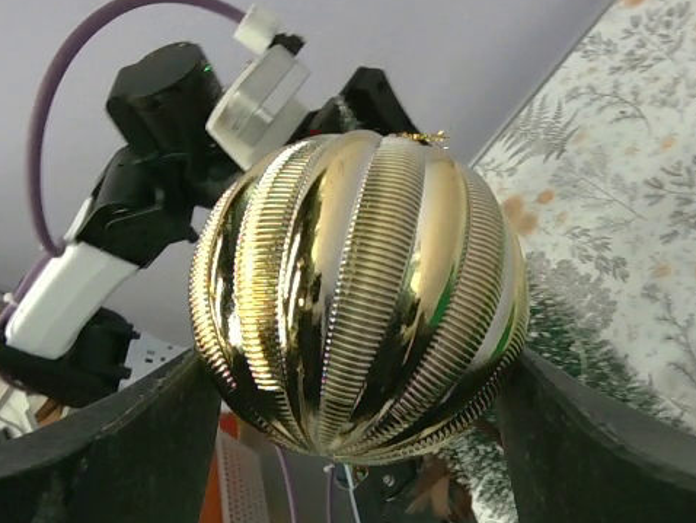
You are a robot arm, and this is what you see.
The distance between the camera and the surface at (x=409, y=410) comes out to 10.5 cm.
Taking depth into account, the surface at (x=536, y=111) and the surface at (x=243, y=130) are 56.2 cm apart.
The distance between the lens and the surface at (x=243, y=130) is 30.8 cm.
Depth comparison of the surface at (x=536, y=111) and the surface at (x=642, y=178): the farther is the surface at (x=536, y=111).
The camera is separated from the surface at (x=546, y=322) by 60.6 cm.
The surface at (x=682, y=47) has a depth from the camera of 60.6 cm.
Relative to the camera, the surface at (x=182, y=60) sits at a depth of 35.5 cm.
